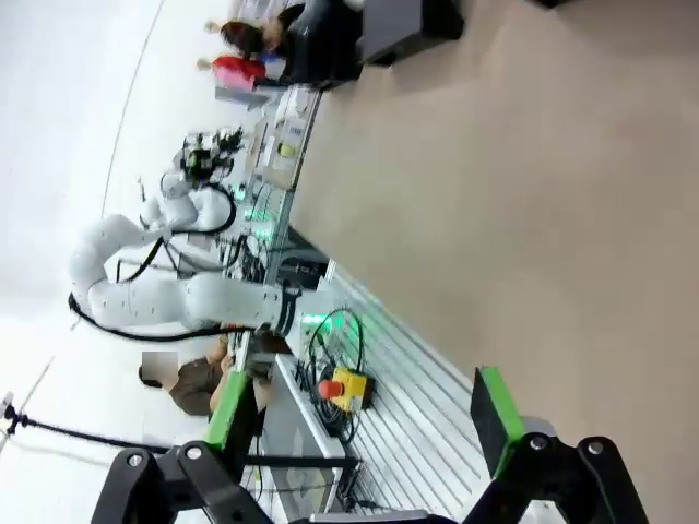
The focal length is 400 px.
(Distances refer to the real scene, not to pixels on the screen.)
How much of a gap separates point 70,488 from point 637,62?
3.454 meters

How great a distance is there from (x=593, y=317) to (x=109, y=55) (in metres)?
5.443

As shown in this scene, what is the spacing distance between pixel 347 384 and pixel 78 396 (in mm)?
3441

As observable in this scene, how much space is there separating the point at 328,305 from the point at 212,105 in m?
4.402

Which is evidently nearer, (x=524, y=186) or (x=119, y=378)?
(x=524, y=186)

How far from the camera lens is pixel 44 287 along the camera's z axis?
13.201 ft

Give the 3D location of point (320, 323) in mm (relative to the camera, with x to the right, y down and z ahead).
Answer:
(-76, 139, 1013)

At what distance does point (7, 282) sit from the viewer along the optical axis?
12.259 ft

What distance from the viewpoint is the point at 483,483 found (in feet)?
1.507

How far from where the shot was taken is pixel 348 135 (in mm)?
805

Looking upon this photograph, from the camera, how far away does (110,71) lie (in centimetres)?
384.2

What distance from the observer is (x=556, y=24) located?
0.301 m

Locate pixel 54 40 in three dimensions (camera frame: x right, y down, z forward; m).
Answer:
(-3.700, -2.857, 3.325)

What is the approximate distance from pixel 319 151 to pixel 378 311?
44.3 cm

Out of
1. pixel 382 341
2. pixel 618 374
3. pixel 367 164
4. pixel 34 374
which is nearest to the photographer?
pixel 618 374

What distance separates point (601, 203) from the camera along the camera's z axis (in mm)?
253

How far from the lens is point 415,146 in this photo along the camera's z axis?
0.535 metres

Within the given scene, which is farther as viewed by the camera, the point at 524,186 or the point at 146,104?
the point at 146,104

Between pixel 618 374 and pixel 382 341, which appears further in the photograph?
pixel 382 341

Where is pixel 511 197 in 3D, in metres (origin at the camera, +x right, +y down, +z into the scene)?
(0.151, -0.068, 0.347)

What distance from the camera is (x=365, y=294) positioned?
36.22 inches

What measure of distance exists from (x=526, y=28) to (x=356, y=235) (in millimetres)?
429

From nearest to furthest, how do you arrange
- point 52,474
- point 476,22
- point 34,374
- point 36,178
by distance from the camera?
point 476,22 → point 52,474 → point 34,374 → point 36,178
